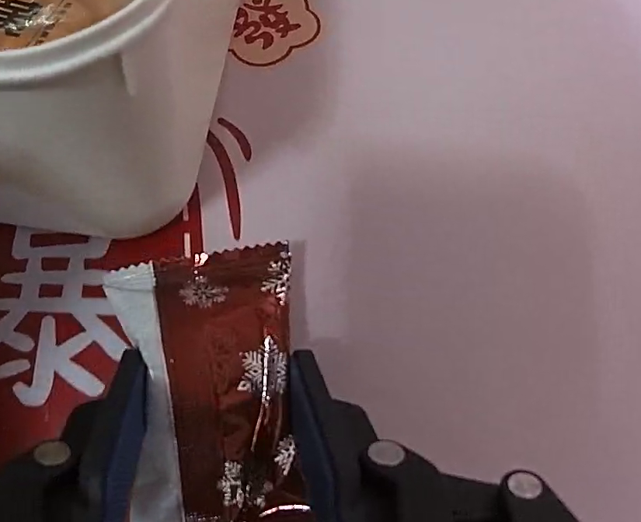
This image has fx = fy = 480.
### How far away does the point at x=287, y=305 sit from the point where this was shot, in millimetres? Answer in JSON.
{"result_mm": 127}

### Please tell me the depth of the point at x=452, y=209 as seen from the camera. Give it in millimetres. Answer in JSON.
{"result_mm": 160}

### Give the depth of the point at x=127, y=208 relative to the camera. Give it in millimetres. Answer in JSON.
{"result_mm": 118}

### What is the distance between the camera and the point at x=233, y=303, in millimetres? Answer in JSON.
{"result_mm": 124}

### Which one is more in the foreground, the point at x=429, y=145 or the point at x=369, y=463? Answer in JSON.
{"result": "point at x=369, y=463"}

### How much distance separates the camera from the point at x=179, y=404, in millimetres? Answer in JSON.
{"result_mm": 114}

